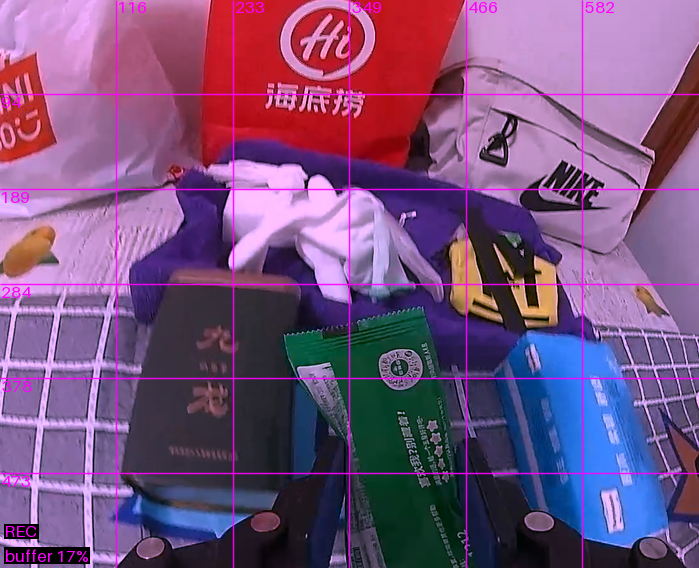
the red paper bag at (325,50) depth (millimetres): 319
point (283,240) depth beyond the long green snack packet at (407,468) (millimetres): 157
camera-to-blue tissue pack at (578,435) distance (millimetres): 189
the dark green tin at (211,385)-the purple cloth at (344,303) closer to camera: dark green tin
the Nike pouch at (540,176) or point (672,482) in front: point (672,482)
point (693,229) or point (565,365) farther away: point (693,229)
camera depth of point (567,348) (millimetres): 235
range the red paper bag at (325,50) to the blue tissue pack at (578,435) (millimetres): 373
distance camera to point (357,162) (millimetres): 392
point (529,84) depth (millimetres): 368
